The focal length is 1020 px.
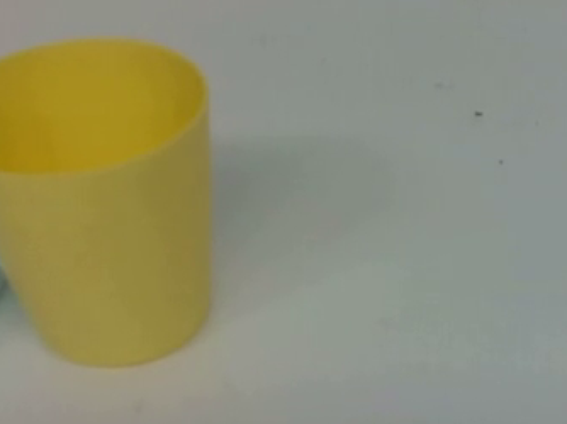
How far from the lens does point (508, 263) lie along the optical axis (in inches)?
13.33

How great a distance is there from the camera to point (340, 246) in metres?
0.35

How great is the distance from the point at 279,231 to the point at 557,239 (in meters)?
0.10

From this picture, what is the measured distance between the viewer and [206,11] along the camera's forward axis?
0.51 metres

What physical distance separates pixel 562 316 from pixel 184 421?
0.398 ft

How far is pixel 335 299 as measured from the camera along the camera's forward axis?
1.095ft

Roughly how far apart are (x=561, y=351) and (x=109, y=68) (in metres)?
0.17

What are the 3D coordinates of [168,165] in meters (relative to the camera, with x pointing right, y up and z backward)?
(-0.031, 0.013, -0.283)

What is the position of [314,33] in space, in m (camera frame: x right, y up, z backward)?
(0.015, 0.082, -0.478)

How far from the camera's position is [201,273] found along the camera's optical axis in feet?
1.05

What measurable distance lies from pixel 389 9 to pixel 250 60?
2.94 inches

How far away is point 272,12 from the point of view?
0.50 m

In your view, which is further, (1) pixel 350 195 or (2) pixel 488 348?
(1) pixel 350 195

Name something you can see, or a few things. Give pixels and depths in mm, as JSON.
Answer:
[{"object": "cup", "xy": [87, 200], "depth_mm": 275}]

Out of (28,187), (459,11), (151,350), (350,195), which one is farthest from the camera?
(459,11)

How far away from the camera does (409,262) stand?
1.130ft

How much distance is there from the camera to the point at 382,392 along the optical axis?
0.982ft

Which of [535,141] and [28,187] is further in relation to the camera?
[535,141]
